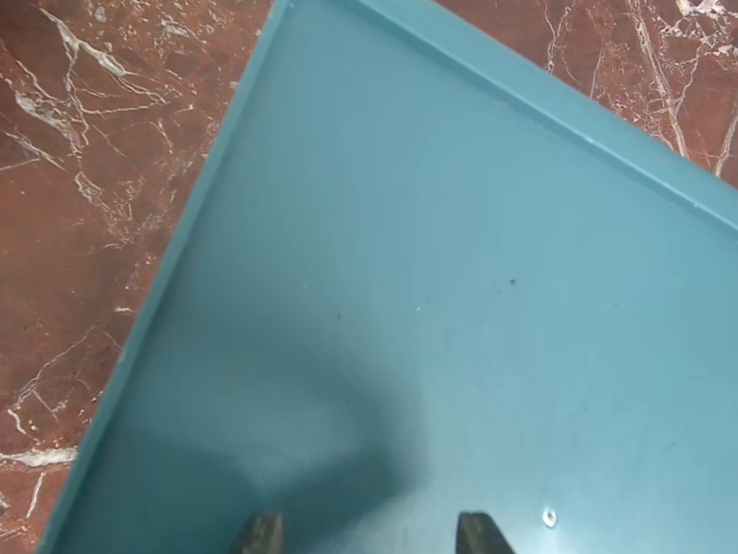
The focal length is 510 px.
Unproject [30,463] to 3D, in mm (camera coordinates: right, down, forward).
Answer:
(-184, 94, 282)

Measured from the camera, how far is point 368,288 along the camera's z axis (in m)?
0.110

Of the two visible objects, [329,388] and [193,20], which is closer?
[329,388]

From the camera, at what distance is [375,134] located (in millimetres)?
113

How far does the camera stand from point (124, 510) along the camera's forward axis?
0.308ft

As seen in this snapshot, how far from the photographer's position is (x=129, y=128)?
30.4 cm

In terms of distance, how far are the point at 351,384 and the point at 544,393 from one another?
46 mm

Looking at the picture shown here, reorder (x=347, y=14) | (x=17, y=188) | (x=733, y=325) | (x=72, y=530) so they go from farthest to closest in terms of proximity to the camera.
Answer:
(x=17, y=188), (x=733, y=325), (x=347, y=14), (x=72, y=530)

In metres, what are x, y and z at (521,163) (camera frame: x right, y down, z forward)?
(0.037, -0.026, 0.123)

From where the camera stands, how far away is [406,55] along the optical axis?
0.116 m

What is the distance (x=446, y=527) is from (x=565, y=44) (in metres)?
0.400

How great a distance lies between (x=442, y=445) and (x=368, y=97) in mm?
73

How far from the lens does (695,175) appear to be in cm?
13.5

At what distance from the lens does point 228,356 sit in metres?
0.100

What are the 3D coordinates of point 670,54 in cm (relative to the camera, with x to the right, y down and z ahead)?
(26.7, -18.5, 44.1)

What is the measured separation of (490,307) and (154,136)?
0.264m

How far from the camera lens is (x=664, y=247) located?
0.437ft

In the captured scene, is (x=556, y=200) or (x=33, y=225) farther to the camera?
(x=33, y=225)

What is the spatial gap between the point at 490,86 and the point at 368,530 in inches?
3.78

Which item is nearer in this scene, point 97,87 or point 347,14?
point 347,14

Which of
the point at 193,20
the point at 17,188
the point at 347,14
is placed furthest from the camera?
the point at 193,20

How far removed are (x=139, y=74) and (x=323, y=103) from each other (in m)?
0.251

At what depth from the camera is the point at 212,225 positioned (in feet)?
0.334
